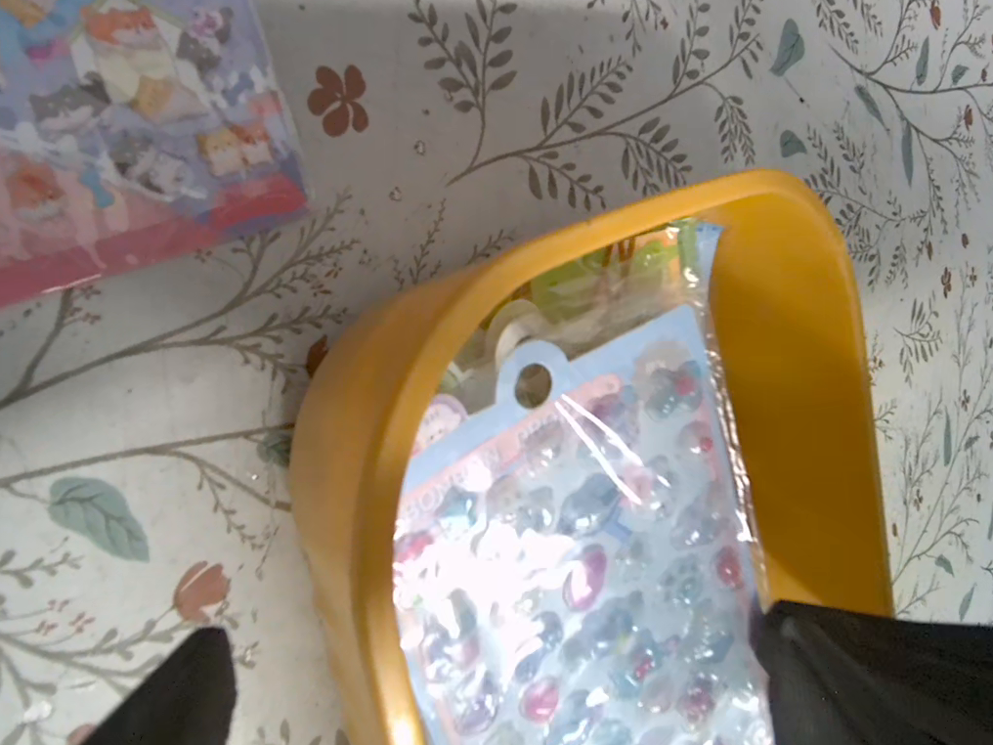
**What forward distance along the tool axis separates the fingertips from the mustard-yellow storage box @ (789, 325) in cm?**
10.6 cm

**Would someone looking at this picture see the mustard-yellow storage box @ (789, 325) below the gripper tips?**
No

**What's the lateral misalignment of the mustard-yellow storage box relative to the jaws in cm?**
Right: 8.6 cm

